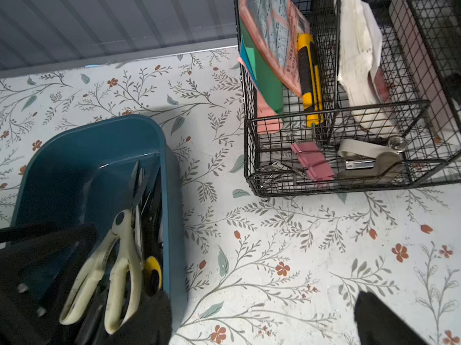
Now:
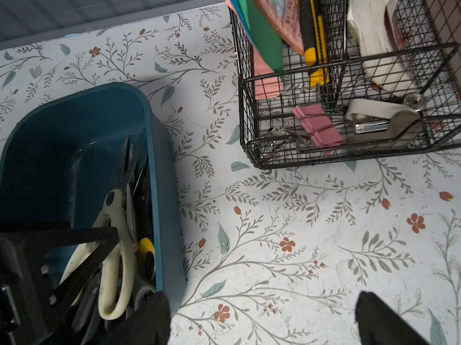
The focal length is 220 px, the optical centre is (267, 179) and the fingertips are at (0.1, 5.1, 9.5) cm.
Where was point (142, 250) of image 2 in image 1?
[148, 268]
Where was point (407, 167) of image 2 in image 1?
[392, 201]
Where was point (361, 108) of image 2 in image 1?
[351, 147]
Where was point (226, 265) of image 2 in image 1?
[224, 286]
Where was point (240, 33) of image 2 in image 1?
[247, 80]
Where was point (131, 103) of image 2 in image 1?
[146, 132]
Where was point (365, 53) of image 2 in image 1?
[352, 104]
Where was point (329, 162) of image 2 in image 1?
[322, 193]
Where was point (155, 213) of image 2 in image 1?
[165, 232]
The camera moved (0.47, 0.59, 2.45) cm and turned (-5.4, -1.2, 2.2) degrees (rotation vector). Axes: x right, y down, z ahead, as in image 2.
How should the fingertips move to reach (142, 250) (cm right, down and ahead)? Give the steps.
Match in image 1: (148, 268)
Lens distortion: small, but non-square pixels can throw off triangulation
Depth by eye ≈ 22.3 cm
Right of the camera ≈ -12.6 cm
Down from the camera ≈ 6.8 cm
Offset = (right, down, depth) - fingertips = (-12.6, 6.8, 22.3) - (0.1, 5.1, 9.5) = (-12.7, 1.7, 12.8) cm
Would the fingertips close on that exact spot? no
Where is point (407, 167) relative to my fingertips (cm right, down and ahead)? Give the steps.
Match in image 1: (392, 201)
Lens distortion: small
Corrected for the turn = (392, 201) rotated by (5.4, 1.2, -2.2) degrees = (398, 175)
Parallax in x = 398 - 407 = -9 px, too small to triangulate
Depth by eye ≈ 23.5 cm
Right of the camera ≈ 15.1 cm
Down from the camera ≈ -1.2 cm
Offset = (right, down, depth) - fingertips = (15.1, -1.2, 23.5) - (0.1, 5.1, 9.5) = (15.0, -6.3, 14.0) cm
Would the fingertips close on that exact spot? no
